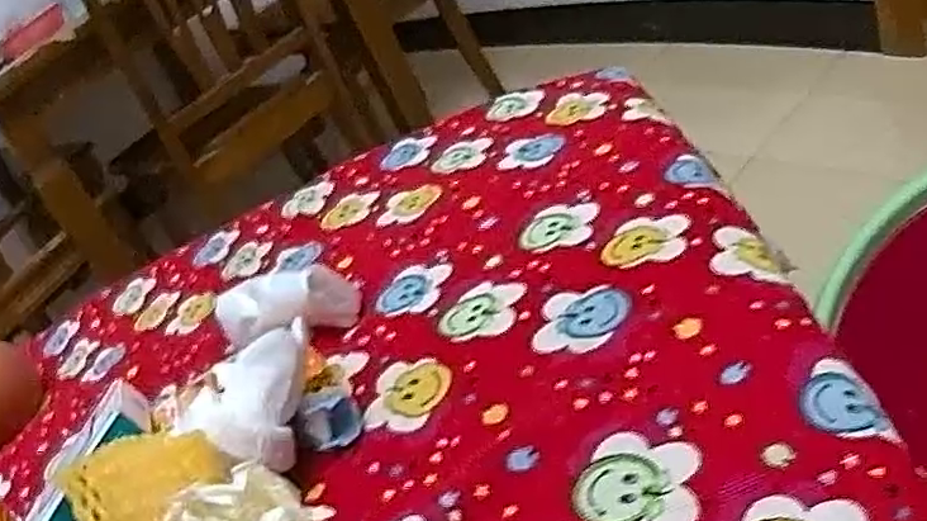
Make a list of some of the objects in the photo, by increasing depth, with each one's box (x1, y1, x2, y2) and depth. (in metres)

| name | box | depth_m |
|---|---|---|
| crumpled white tissue | [175, 319, 308, 472] | 0.258 |
| crumpled white tissue | [214, 266, 361, 347] | 0.332 |

